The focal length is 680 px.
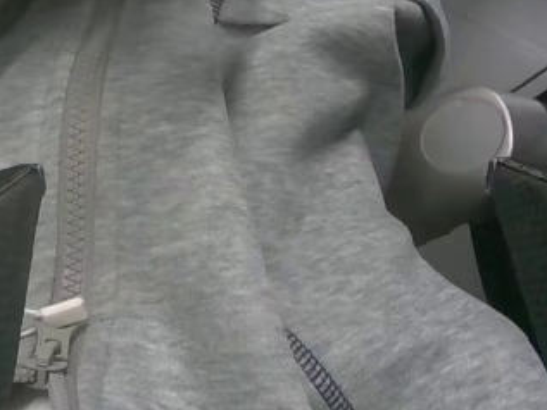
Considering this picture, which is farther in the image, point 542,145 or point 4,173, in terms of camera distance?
point 542,145

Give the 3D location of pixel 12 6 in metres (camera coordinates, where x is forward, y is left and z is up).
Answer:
(0.221, 0.090, 0.069)

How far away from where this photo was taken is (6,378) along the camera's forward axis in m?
0.081

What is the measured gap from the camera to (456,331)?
22.7cm

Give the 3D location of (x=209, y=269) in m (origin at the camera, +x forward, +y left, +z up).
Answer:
(0.200, 0.019, -0.018)

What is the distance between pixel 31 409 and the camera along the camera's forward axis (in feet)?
0.564

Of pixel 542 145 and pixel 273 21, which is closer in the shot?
pixel 273 21

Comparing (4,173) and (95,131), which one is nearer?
(4,173)

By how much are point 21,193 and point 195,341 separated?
112 mm

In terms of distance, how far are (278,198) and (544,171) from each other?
0.453 feet

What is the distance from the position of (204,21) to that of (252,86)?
1.19 inches

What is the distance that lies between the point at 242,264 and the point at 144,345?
0.118 ft

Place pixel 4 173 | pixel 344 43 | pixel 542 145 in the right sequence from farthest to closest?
pixel 542 145 > pixel 344 43 > pixel 4 173

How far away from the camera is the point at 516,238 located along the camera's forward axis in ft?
0.339

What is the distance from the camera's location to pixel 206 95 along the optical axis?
0.231 meters

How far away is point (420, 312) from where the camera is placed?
235mm

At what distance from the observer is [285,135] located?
24.3 cm

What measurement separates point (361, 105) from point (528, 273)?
0.167 m

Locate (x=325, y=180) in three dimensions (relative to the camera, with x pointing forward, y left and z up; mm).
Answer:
(246, -18, 9)

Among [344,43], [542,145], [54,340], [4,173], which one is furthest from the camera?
[542,145]

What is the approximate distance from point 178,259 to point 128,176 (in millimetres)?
32

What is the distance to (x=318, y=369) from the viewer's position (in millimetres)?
211

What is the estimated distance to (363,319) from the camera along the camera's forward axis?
228mm
